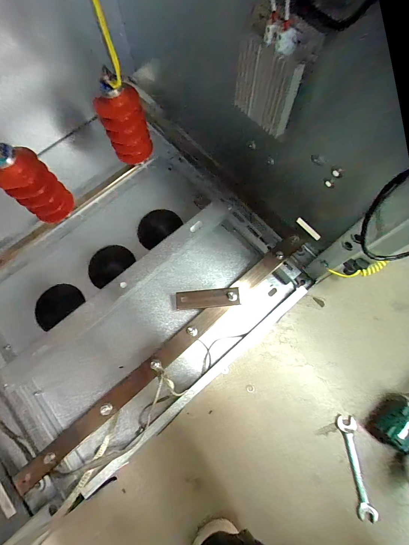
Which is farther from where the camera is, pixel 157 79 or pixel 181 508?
pixel 157 79

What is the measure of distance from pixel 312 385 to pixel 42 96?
951 millimetres

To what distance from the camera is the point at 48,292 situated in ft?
2.085

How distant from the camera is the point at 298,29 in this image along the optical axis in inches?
12.94

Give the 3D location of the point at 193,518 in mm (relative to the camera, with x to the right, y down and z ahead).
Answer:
(-21, 470, 522)

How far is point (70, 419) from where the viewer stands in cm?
57.1

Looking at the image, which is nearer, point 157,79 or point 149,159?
point 149,159

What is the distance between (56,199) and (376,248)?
578 mm

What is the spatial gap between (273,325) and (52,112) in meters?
0.782

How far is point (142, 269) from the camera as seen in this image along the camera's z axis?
1.930ft

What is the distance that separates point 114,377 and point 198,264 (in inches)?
12.32

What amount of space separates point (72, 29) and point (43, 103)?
0.181 meters

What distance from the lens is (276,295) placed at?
64.1 centimetres

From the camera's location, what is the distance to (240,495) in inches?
21.23

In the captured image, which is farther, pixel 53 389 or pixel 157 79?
pixel 157 79

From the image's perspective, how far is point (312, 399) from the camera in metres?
0.589

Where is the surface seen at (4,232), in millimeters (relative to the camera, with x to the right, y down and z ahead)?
(-507, -102, 692)

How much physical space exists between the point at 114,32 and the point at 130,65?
0.074 metres

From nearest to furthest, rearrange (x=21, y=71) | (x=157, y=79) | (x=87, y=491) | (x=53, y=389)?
(x=87, y=491) < (x=53, y=389) < (x=21, y=71) < (x=157, y=79)

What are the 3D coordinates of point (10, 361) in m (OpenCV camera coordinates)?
(-0.408, 0.186, 0.574)

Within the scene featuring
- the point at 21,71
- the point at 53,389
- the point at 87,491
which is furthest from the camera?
the point at 21,71

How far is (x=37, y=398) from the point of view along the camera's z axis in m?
0.570

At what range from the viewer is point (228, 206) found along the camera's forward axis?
2.127ft
